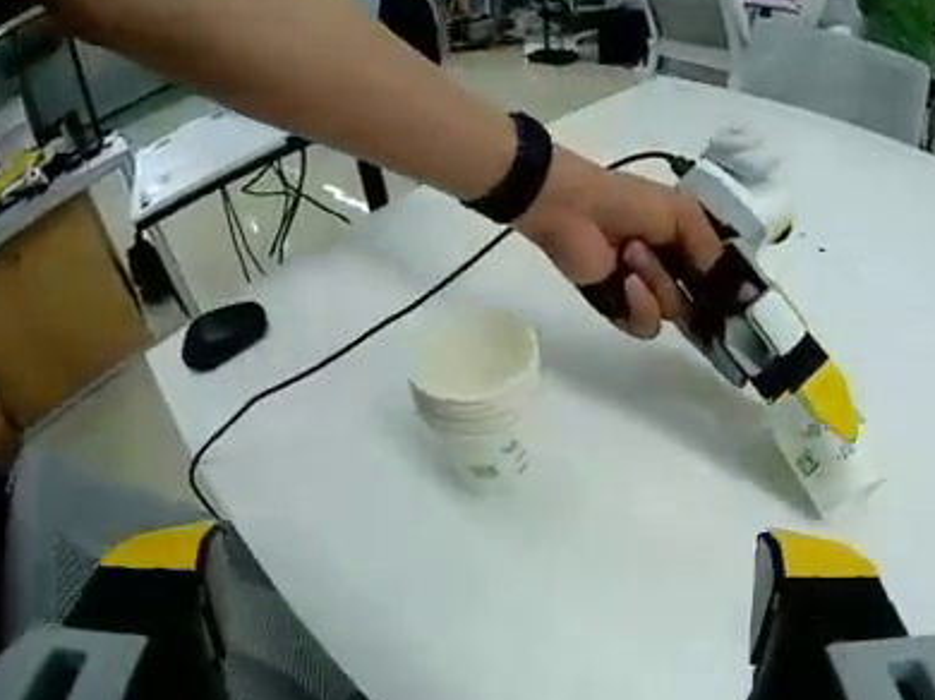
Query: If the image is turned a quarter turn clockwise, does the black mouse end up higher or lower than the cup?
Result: higher
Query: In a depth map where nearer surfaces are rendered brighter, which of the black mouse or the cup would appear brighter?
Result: the cup
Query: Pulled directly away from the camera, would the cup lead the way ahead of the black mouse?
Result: no
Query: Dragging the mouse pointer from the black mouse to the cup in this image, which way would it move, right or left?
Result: right
